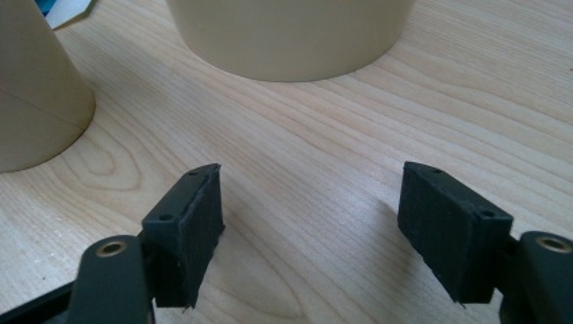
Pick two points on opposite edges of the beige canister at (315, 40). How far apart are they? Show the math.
True size ≈ 10.5 cm
Edge pixels: (185, 40), (395, 40)
Apparent size = 395 − 185 = 210 px
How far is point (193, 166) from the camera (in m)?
0.118
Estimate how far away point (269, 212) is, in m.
0.108
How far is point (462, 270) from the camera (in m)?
0.062
